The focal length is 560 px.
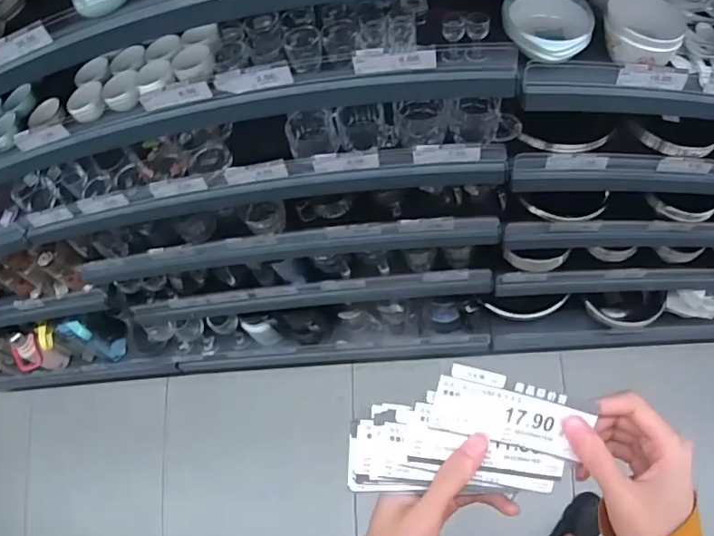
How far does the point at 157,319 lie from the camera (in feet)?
4.516

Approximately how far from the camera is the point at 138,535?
1522 millimetres

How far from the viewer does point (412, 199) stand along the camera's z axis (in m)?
1.015

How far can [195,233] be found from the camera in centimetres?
110.1

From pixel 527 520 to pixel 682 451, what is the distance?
1.125m

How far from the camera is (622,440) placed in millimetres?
320

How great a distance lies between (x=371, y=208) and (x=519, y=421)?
753 millimetres

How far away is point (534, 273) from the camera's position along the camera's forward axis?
1209 mm

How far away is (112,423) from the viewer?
168.1 centimetres

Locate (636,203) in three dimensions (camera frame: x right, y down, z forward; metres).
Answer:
(0.520, -0.143, 0.959)

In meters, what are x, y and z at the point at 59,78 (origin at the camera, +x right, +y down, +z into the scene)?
(-0.469, -0.320, 0.756)

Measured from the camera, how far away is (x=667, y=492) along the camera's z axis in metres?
0.270

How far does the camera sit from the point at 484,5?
86.4 cm

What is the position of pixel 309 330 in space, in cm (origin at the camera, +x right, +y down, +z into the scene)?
(-12.1, 15.7, 141.4)

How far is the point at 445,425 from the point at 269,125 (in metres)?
0.756
